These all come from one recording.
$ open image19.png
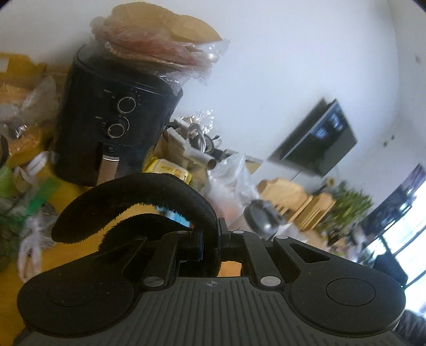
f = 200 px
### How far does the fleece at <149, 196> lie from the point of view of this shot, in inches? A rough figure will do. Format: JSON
{"estimate_in": 4}

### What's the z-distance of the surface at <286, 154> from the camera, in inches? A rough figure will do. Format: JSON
{"estimate_in": 48}

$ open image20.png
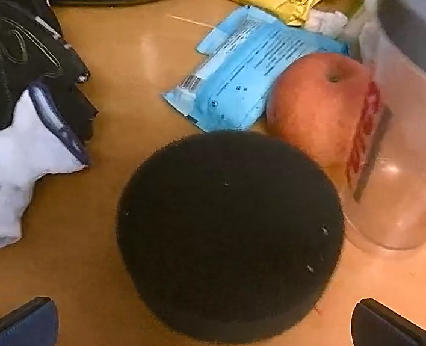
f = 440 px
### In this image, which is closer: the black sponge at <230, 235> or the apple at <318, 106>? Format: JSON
{"estimate": "black sponge"}

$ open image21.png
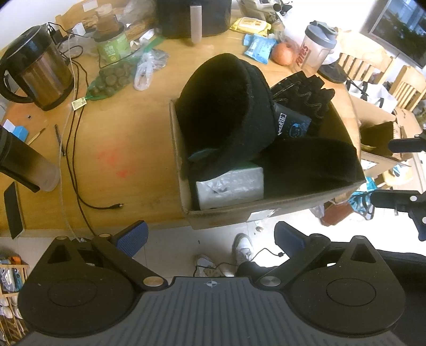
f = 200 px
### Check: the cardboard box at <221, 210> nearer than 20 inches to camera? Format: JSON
{"estimate": true}

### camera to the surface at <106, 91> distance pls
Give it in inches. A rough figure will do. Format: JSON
{"estimate_in": 17}

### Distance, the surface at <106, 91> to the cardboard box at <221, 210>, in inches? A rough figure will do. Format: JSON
{"estimate_in": 18}

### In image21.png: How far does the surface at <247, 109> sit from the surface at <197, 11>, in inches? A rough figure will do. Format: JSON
{"estimate_in": 19}

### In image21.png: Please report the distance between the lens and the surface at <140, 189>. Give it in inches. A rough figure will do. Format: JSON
{"estimate_in": 15}

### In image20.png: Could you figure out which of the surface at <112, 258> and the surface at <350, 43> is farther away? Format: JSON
{"estimate": "surface at <350, 43>"}

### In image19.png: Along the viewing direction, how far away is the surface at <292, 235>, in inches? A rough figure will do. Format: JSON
{"estimate_in": 34}

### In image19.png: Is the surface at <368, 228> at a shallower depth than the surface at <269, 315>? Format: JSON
{"estimate": false}

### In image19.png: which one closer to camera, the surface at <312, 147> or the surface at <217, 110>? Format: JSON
{"estimate": "surface at <217, 110>"}

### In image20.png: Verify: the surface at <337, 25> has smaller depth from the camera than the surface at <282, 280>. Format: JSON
{"estimate": false}

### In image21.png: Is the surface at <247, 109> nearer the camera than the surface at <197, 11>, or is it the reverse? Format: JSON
{"estimate": "surface at <247, 109>"}

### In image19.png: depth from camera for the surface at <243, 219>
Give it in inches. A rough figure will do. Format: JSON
{"estimate_in": 17}

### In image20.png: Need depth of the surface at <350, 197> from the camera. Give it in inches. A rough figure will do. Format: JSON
{"estimate_in": 10}

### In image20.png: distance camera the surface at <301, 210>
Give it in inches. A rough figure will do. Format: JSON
{"estimate_in": 10}

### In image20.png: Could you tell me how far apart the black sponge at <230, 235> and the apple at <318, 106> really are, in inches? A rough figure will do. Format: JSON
{"estimate_in": 4}

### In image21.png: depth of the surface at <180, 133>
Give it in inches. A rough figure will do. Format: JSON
{"estimate_in": 10}

